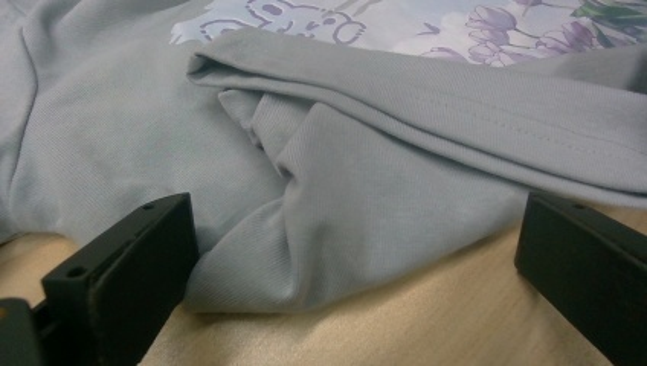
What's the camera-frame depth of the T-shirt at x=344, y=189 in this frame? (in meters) 0.083 meters
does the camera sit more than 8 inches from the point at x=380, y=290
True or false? false
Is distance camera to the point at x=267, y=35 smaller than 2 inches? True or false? false
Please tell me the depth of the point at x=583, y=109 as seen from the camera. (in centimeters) 10.2 centimeters
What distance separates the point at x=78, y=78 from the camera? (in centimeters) 13.5 centimeters
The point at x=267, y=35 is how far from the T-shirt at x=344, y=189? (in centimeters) 6.8 centimeters
